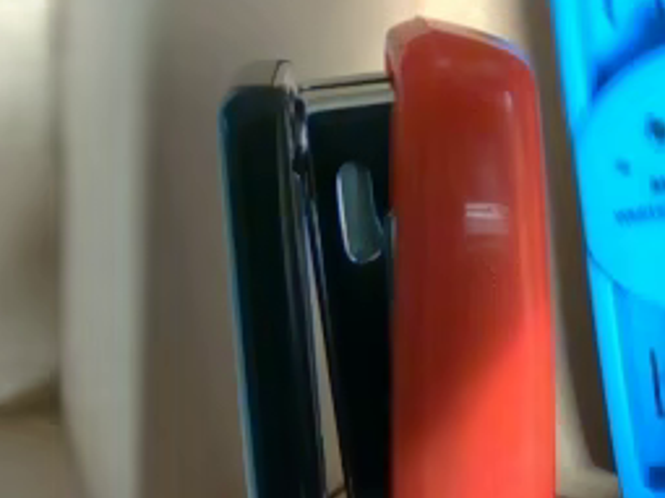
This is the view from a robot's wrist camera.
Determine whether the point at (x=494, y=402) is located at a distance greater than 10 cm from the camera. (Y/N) N
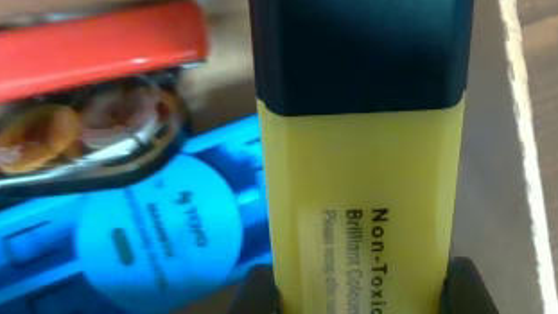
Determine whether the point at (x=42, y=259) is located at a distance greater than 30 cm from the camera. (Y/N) N
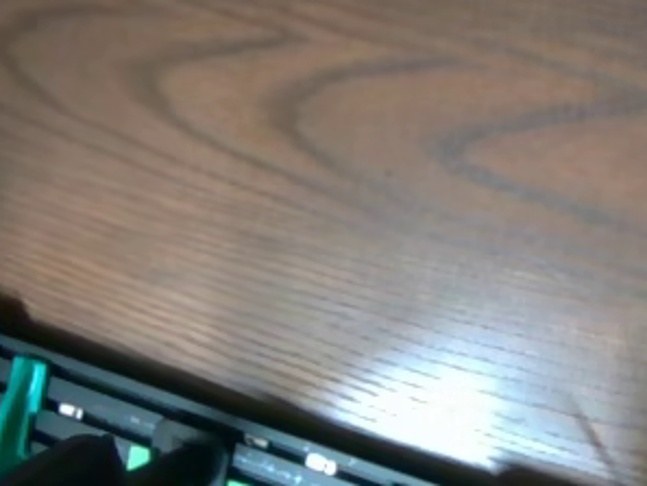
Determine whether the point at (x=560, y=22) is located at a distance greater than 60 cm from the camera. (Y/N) N
